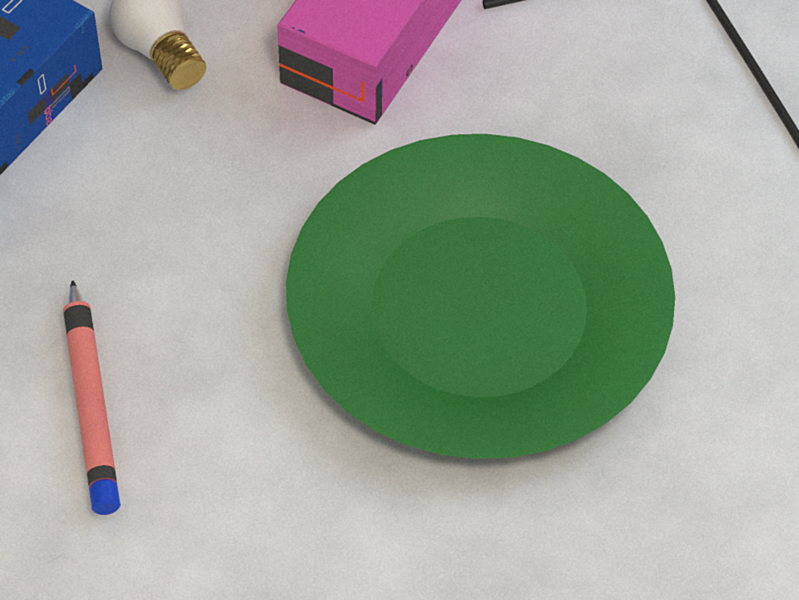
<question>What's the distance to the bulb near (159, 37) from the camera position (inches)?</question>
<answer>37.3</answer>
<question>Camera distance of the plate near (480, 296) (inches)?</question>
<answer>35.6</answer>
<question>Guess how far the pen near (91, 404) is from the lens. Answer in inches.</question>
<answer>34.2</answer>
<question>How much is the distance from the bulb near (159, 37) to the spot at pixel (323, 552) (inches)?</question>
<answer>8.9</answer>
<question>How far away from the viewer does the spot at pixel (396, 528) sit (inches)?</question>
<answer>33.6</answer>
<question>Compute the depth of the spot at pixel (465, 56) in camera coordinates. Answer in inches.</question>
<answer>38.2</answer>
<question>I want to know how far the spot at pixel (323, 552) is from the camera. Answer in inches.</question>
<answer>33.4</answer>
